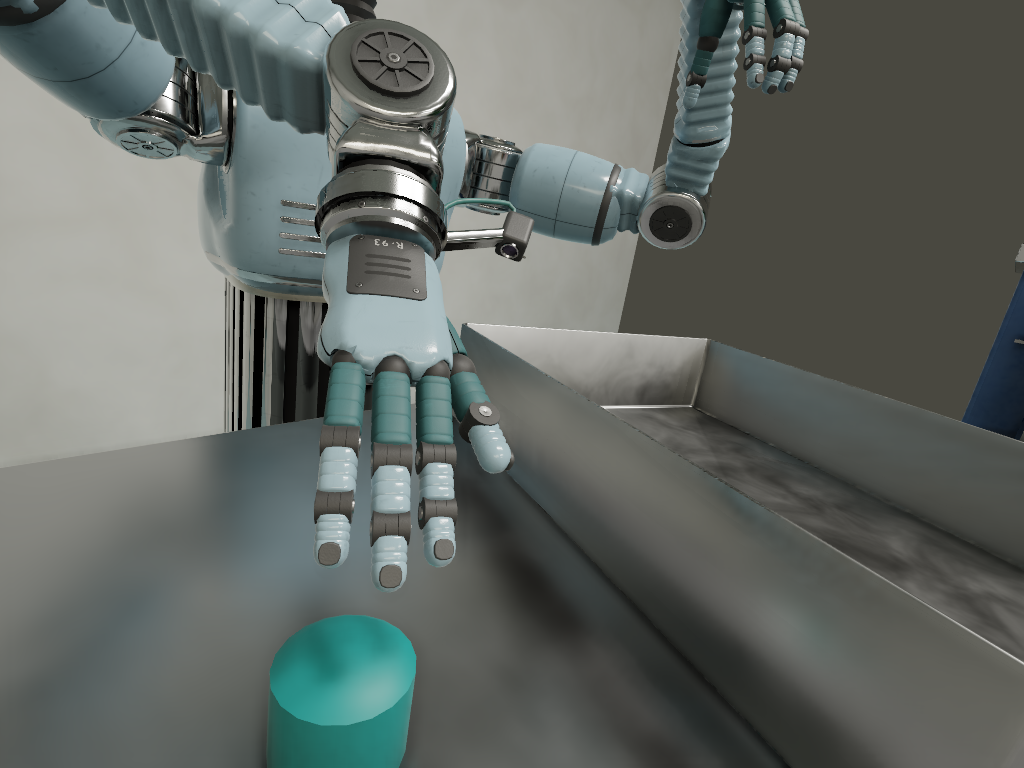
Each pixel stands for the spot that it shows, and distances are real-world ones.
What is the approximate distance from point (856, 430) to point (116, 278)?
2.461 m

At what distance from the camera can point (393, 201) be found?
9.84 inches

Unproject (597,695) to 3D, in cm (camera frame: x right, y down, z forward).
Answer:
(4.0, 14.5, 25.3)

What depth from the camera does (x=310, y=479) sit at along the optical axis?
0.402 meters

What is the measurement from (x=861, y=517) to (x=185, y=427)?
103.97 inches

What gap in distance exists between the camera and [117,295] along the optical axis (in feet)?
6.898

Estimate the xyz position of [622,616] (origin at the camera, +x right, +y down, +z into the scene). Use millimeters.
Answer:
(63, 133, 309)

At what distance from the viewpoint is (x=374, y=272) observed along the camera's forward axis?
0.780 ft

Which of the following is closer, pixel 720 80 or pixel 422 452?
pixel 422 452

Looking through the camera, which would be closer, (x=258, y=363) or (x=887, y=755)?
(x=887, y=755)

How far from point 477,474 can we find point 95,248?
2249 mm

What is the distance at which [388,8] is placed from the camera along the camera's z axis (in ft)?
8.282

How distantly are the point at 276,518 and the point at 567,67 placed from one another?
149.28 inches

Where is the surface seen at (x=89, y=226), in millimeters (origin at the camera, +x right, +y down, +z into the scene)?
(-1543, -575, 1978)

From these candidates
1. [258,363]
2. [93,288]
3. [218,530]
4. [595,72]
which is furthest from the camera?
[595,72]

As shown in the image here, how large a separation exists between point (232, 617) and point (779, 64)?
0.521m

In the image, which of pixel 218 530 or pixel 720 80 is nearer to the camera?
pixel 218 530

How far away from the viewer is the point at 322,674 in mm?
187

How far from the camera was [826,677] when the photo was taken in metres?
0.216

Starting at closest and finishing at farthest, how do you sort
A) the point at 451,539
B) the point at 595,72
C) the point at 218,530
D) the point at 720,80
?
the point at 451,539 → the point at 218,530 → the point at 720,80 → the point at 595,72

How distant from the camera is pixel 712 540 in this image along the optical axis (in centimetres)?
26.7

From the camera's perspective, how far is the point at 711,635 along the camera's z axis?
26.7 cm

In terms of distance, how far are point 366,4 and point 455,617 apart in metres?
0.713
